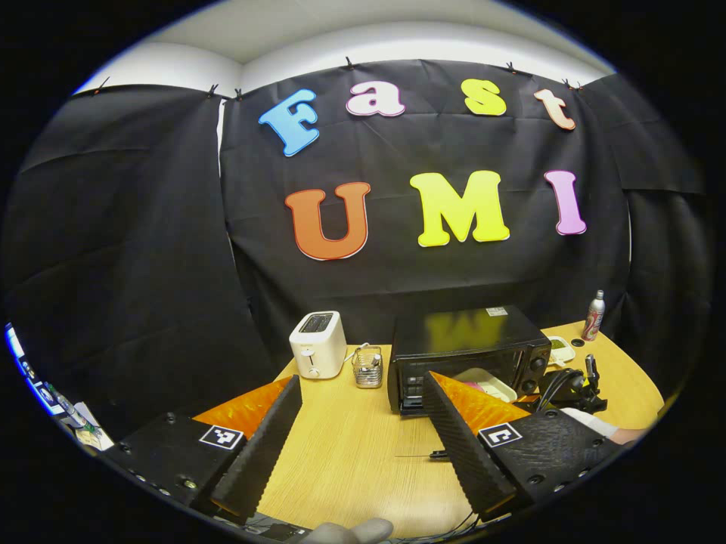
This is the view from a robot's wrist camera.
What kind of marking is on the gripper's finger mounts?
Each one has a square black-and-white fiducial-style tag.
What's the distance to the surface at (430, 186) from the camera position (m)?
0.760
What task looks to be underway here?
It looks like a tabletop handling task with kitchen items, but the gripper isn't holding anything, so the exact step isn't clear.
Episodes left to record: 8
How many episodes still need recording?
There are 8 episodes left to record.
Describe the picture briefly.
A fisheye view past two gripper jaws shows a wooden table with kitchen appliances on it, in front of a black curtain with colorful letters.
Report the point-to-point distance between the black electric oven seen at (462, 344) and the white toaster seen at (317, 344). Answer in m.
0.345
